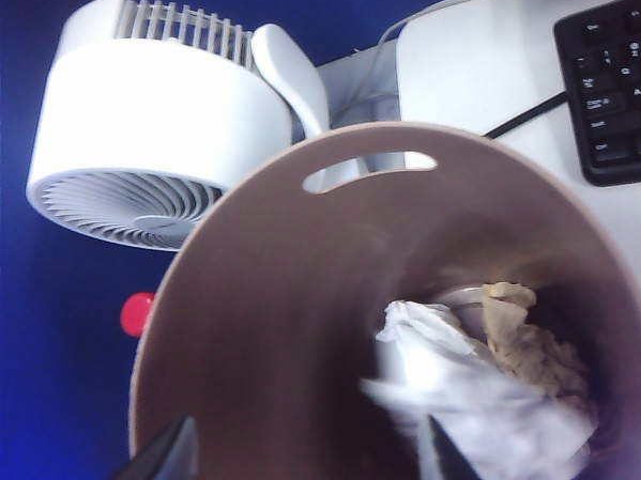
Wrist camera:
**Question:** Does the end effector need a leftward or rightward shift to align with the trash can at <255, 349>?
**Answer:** left

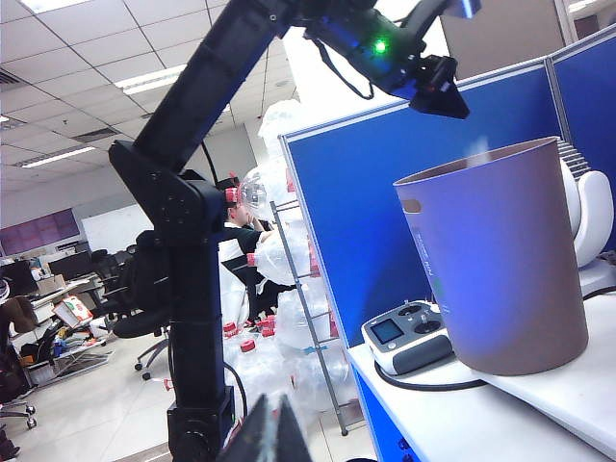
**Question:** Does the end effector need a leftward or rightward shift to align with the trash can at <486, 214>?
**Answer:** right

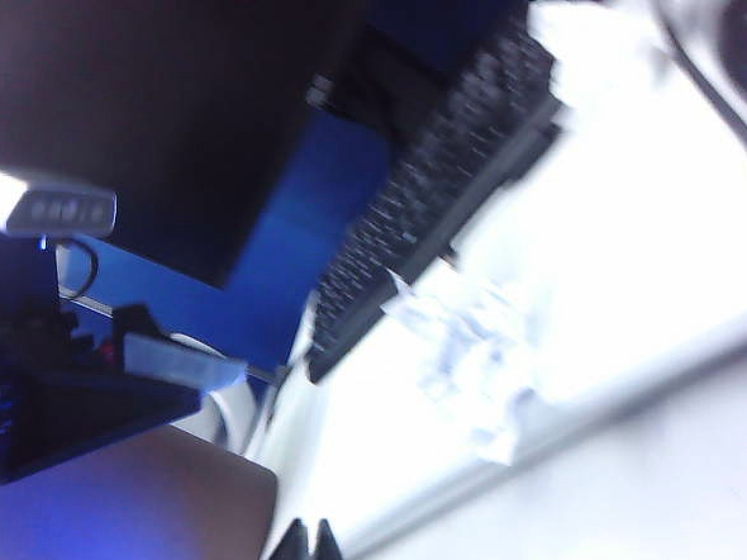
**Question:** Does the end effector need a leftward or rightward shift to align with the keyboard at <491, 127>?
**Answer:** right

